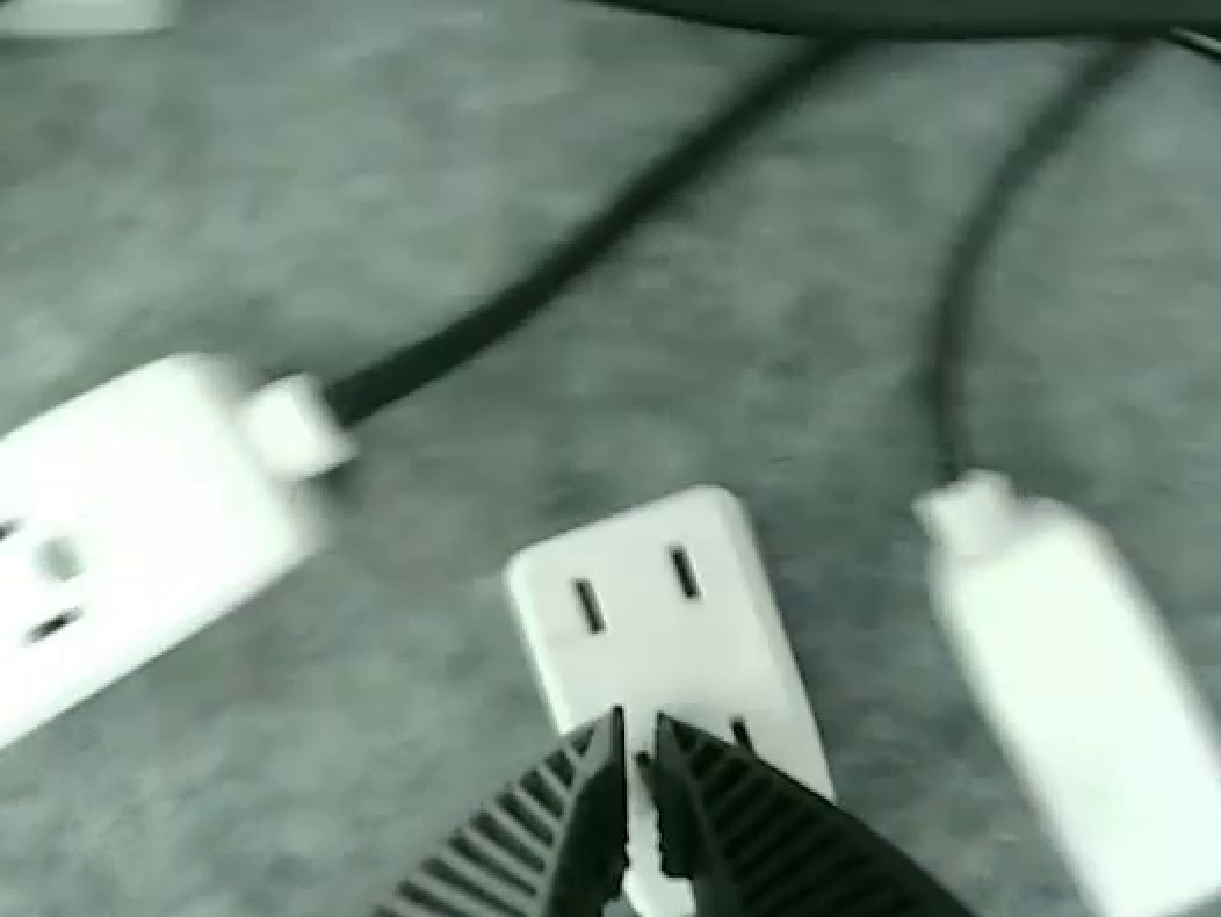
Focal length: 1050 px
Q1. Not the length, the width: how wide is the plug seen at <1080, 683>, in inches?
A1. The plug seen at <1080, 683>: about 0.9 in.

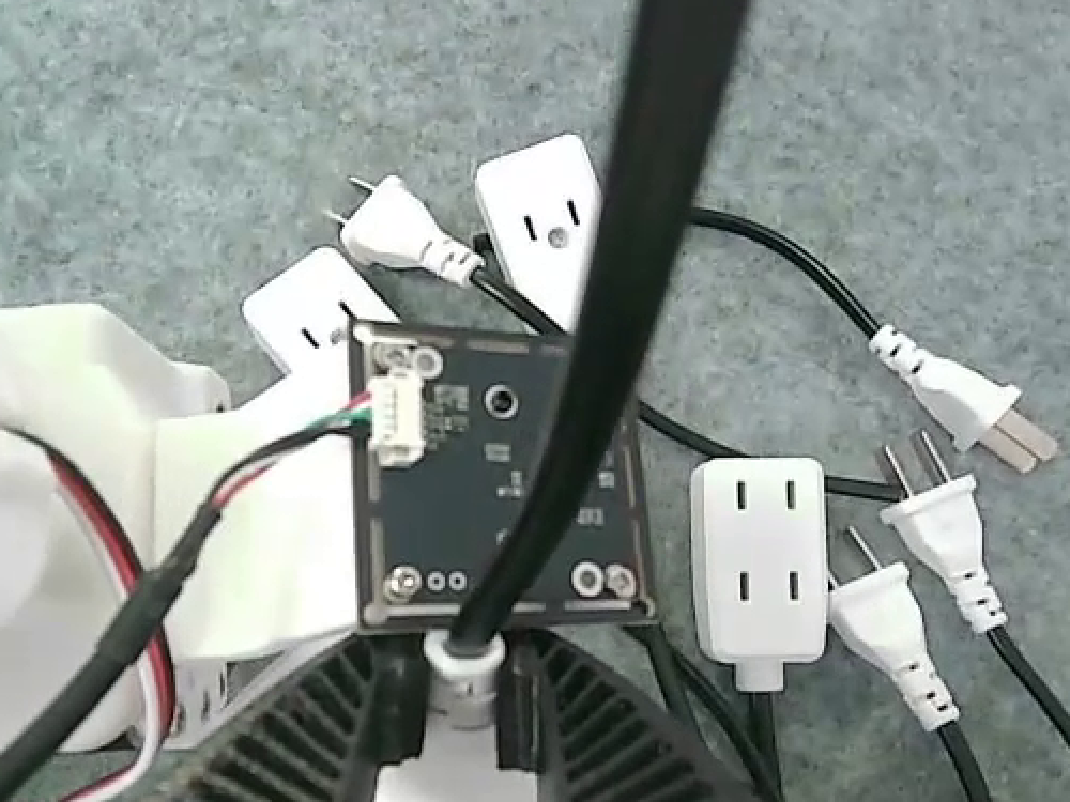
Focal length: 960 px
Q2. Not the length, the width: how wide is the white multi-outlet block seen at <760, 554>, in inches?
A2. The white multi-outlet block seen at <760, 554>: about 1.2 in.

